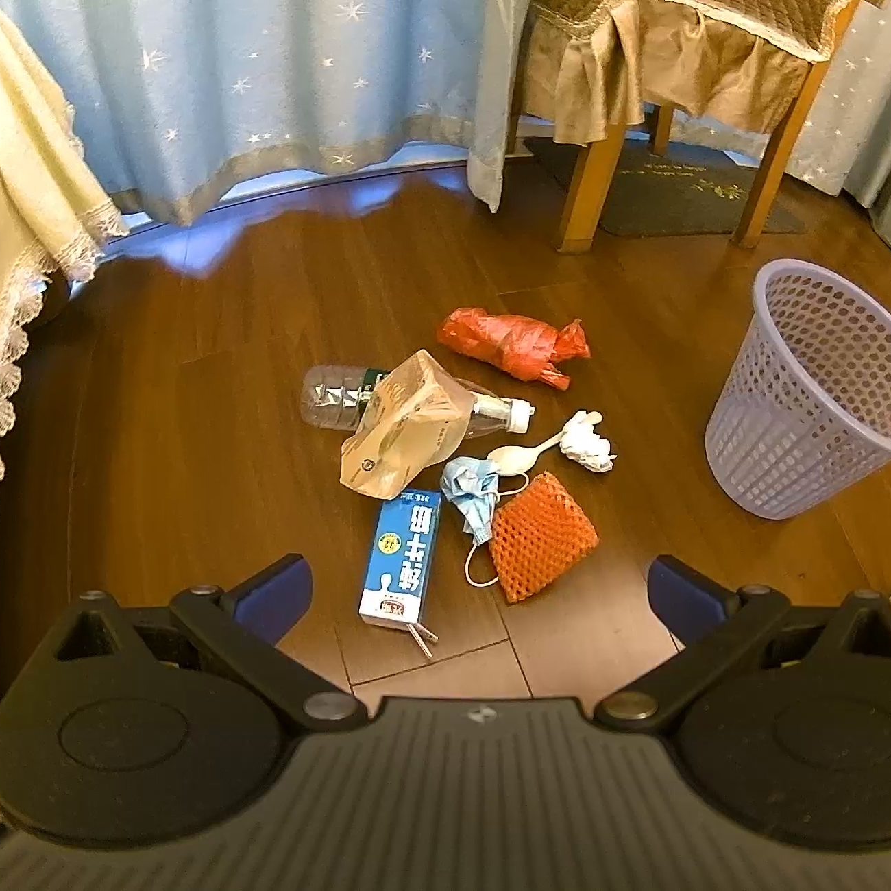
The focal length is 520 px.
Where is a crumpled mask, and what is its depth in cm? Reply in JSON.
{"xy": [472, 491], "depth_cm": 44.8}
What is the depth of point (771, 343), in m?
0.37
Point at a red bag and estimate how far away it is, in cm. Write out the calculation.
Position in the image: (512, 343)
Edge pixels: (438, 339), (589, 357)
Size in pixels = sqrt((589 - 438)**2 + (357 - 339)**2) = 152 px
Real size ~ 17.2 cm
Depth = focal length * real size / size in pixels = 520 * 17.2 / 152 = 58.8 cm
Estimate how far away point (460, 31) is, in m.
0.65
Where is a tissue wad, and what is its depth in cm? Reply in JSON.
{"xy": [587, 443], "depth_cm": 51.3}
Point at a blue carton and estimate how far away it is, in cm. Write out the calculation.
Position in the image: (404, 556)
Edge pixels: (365, 570), (430, 573)
Size in pixels = sqrt((430 - 365)**2 + (573 - 570)**2) = 65 px
Real size ~ 5.3 cm
Depth = focal length * real size / size in pixels = 520 * 5.3 / 65 = 42.4 cm
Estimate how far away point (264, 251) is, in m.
0.69
